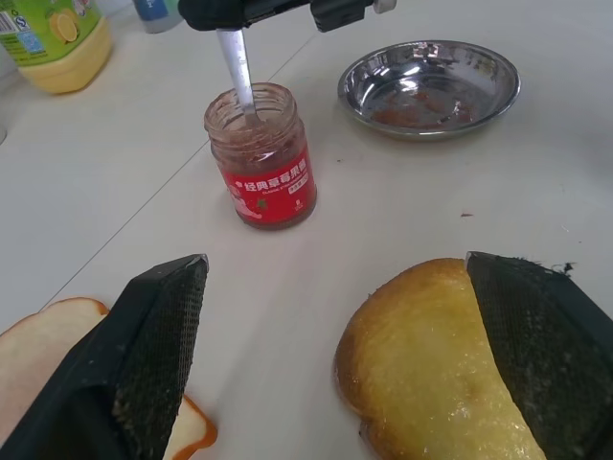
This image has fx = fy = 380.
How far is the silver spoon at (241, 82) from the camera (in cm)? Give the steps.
Actual span ≈ 5.2 cm
Opposite edges: (229, 30), (252, 124)
Span in pixels = sqrt((252 - 229)^2 + (124 - 30)^2) = 97 px
Distance = focal length * actual span / span in pixels = 380 * 5.2 / 97 = 20.4 cm
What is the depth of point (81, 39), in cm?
42.8
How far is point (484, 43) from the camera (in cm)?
37.1
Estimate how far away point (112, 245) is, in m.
0.270
